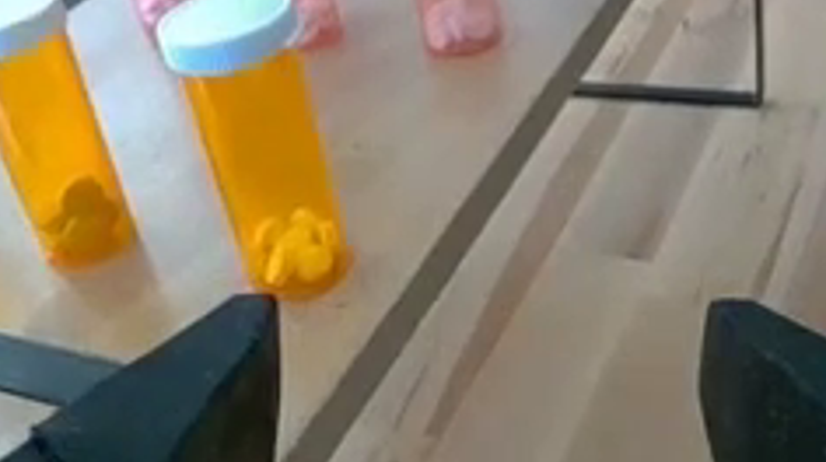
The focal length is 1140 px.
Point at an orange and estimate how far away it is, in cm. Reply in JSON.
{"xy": [257, 131], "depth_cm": 21.8}
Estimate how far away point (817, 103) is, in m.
0.540
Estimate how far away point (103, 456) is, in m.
0.071
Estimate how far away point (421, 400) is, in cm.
42.3
